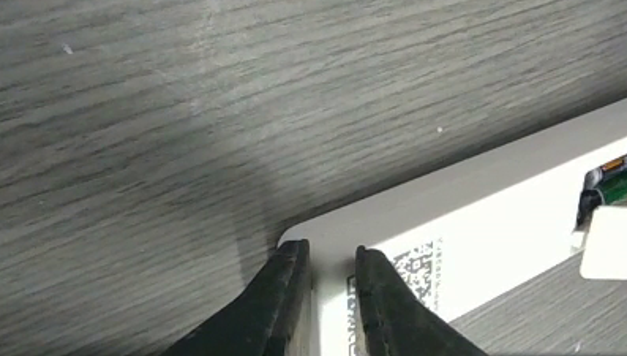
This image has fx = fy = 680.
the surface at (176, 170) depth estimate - 6 in
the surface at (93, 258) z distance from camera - 5 in
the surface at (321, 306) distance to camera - 6 in
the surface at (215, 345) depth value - 3 in
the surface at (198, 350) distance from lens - 3 in
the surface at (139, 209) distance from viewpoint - 6 in
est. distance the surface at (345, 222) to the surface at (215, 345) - 3 in
